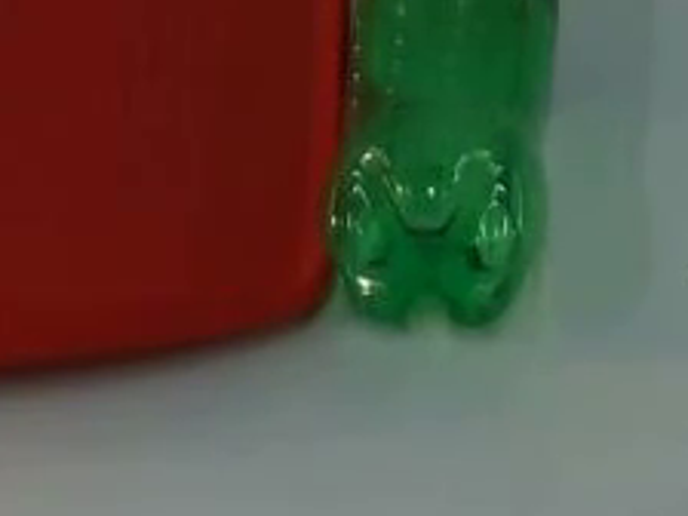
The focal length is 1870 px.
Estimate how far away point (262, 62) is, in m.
0.590
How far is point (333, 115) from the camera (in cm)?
56.9
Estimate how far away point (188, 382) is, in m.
0.508
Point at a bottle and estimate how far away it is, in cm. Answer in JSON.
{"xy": [434, 198], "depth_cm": 48.1}
